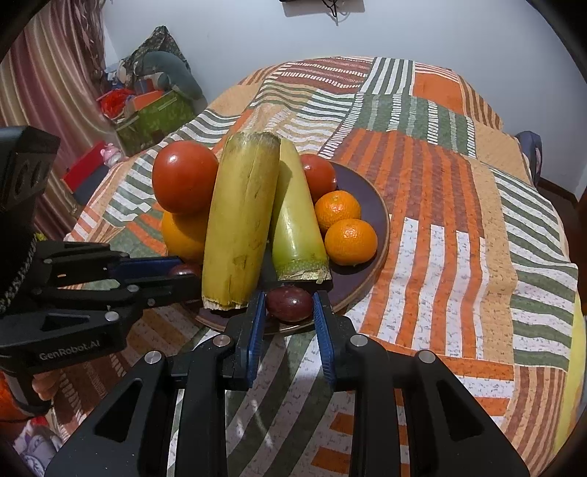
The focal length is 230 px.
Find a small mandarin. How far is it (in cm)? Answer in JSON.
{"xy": [351, 240], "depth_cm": 13.5}
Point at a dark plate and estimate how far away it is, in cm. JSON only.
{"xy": [349, 284], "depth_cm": 13.7}
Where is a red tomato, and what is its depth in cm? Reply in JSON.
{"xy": [321, 176], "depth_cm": 18.6}
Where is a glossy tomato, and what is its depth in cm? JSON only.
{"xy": [184, 168], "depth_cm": 11.9}
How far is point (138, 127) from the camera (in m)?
1.087
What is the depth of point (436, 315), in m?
0.124
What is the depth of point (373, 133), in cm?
28.3
